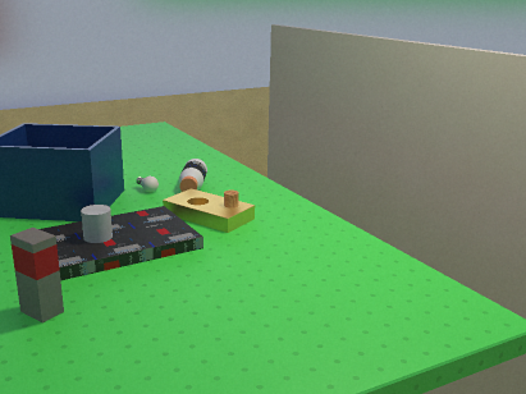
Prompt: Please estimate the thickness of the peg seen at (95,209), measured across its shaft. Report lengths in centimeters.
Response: 4 cm

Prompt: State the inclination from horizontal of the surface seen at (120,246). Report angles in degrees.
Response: 0 deg

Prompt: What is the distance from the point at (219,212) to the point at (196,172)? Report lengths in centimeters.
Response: 16 cm

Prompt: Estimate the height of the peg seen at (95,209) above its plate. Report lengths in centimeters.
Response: 4 cm

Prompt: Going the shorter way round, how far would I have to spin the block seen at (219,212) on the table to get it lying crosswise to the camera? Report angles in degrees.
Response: 34 deg

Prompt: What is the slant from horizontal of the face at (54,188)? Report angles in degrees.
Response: 90 deg

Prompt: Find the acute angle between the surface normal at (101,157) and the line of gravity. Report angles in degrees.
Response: 90 deg

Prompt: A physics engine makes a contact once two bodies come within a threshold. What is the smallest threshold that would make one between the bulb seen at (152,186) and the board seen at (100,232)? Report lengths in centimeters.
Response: 11 cm

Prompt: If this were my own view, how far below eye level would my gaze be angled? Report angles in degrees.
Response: 20 deg

